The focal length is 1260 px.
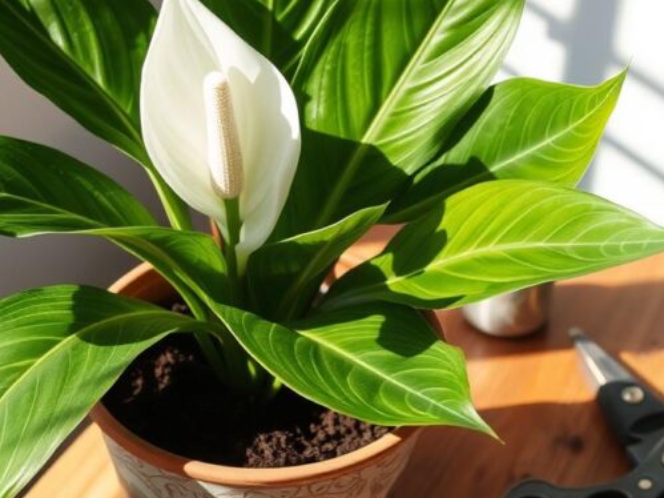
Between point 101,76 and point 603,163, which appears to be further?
point 603,163

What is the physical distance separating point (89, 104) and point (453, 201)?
20 cm

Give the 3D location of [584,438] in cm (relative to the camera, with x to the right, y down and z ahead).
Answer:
(17, 13, 89)

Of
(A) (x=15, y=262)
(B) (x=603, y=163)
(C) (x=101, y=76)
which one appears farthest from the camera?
(B) (x=603, y=163)

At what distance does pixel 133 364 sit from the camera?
714 mm

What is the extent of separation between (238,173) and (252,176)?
0.09 ft

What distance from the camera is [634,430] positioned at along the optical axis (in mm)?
872

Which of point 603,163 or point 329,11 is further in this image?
point 603,163

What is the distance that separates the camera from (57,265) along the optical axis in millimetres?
1226

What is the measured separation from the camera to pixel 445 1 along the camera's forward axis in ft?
2.16

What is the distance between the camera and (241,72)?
1.86 ft

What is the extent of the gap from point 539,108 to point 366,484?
0.69 feet

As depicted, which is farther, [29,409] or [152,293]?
[152,293]

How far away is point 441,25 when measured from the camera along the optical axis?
66 cm

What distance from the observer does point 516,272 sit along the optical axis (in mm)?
584

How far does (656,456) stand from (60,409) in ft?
1.43

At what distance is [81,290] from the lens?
64 centimetres

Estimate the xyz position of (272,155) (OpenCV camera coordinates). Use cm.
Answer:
(-3, -4, 60)

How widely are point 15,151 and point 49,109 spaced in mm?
540

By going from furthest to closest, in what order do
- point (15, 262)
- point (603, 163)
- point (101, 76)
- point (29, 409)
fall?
point (603, 163) > point (15, 262) > point (101, 76) > point (29, 409)

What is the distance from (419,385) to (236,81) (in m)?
0.16

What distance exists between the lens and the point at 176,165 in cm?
60

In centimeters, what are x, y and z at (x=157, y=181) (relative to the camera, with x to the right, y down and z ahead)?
(-10, -4, 70)
